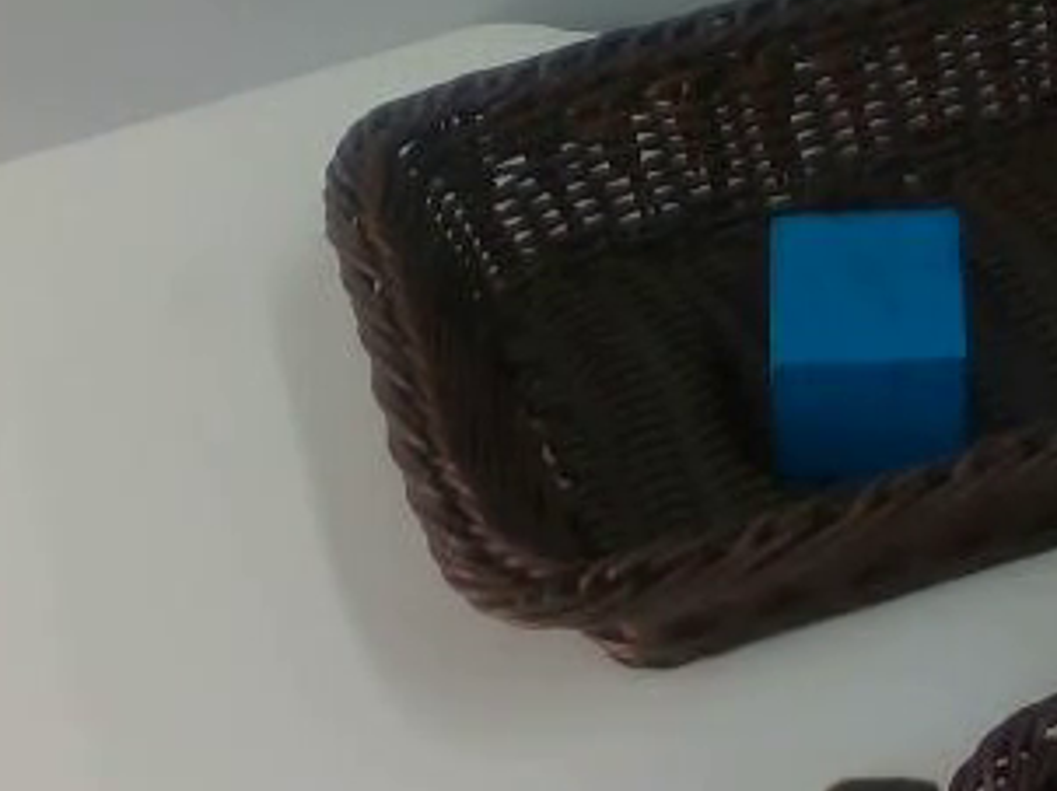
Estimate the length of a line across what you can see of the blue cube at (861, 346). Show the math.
Actual size ≈ 4.8 cm
Edges: (771, 346), (964, 346)
Apparent size = 964 − 771 = 193 px
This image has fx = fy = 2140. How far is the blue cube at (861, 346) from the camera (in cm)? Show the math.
Depth = focal length × actual size / apparent size = 2140 × 4.8 / 193 = 53.2 cm
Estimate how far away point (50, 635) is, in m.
0.566
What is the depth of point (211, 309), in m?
0.646
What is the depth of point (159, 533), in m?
0.587
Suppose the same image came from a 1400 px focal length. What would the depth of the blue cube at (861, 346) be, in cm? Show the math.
Depth = focal length × actual size / apparent size = 1400 × 4.8 / 193 = 34.8 cm
